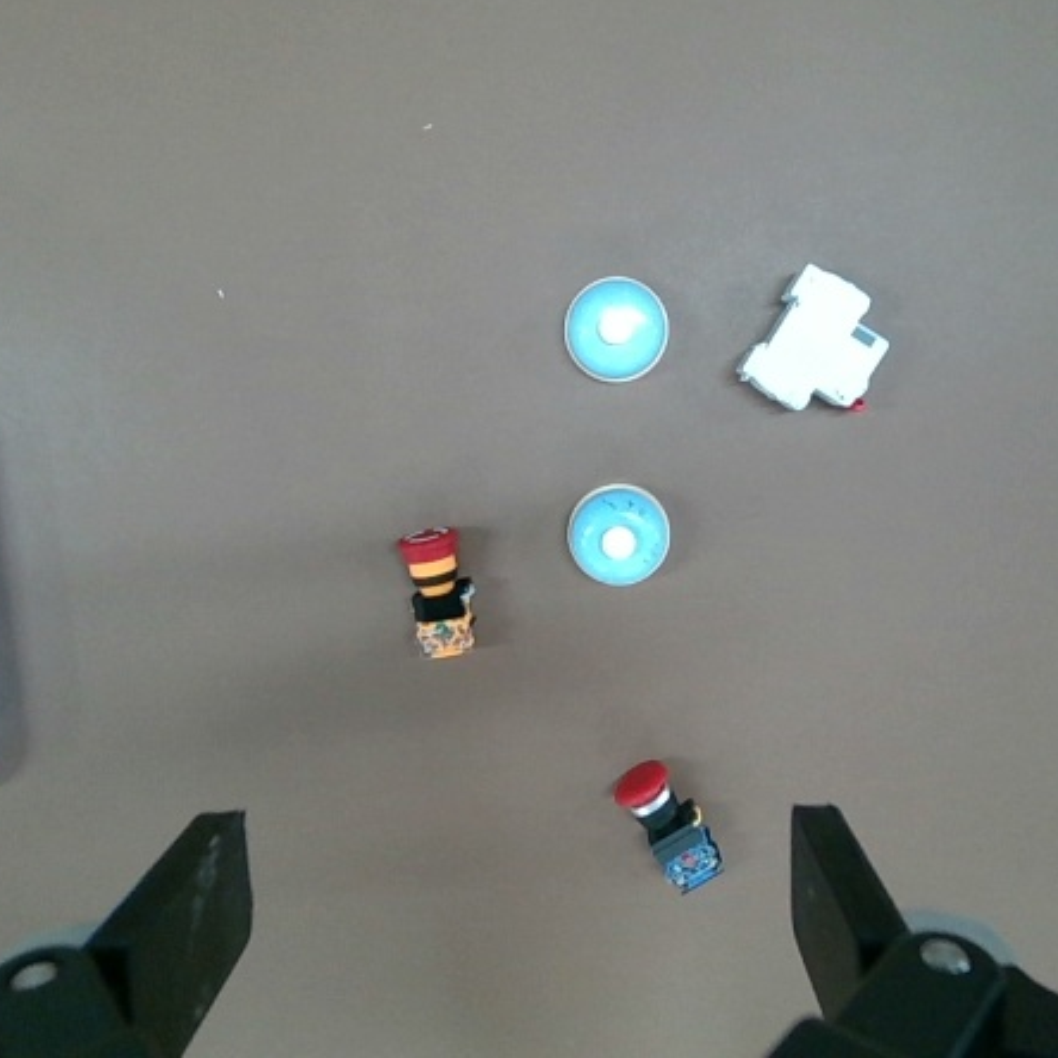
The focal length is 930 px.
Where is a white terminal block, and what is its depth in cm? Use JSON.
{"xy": [820, 353], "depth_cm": 54.0}
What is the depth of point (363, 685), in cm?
60.7
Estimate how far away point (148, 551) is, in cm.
60.2
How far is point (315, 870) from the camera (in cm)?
62.2
